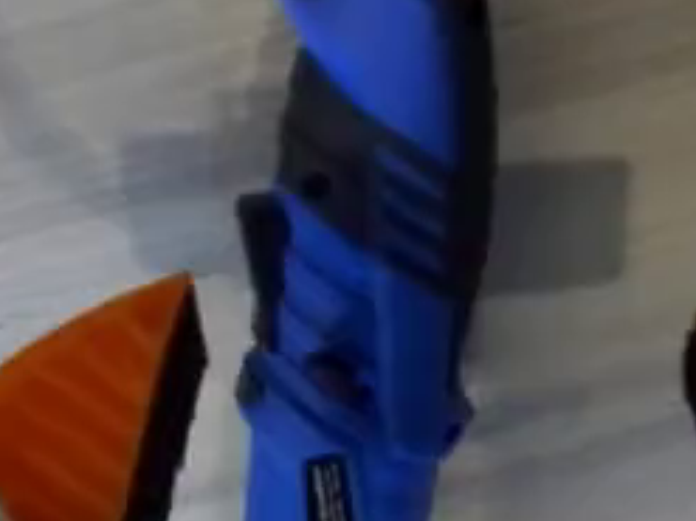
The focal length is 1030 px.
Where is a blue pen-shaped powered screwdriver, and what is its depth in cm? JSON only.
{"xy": [359, 347], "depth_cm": 22.5}
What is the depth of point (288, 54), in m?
0.233
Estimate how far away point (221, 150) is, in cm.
24.2
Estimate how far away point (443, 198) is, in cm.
21.4
